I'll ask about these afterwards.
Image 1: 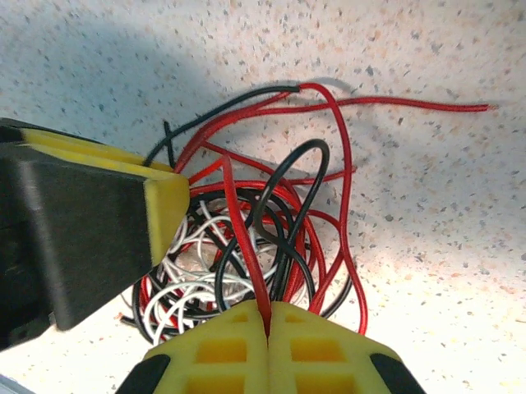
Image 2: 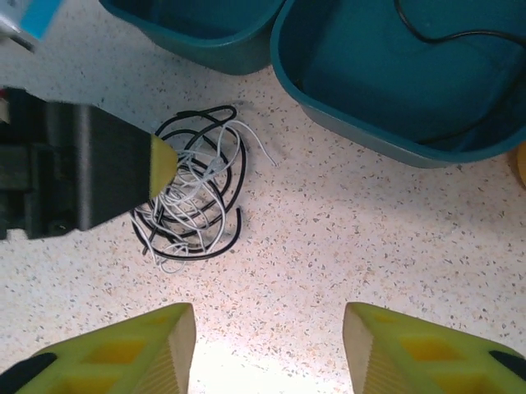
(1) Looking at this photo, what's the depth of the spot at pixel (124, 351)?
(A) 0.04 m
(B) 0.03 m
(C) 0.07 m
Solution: C
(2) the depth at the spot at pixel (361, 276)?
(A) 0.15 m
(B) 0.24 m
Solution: B
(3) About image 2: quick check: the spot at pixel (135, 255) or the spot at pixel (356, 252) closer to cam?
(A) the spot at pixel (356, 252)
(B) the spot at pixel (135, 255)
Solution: A
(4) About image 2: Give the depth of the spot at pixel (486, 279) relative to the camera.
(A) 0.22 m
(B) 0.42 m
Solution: A
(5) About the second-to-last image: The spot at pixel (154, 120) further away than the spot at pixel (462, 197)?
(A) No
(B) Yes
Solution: B
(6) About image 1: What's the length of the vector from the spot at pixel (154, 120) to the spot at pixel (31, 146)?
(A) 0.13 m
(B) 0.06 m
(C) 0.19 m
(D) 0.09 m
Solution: D
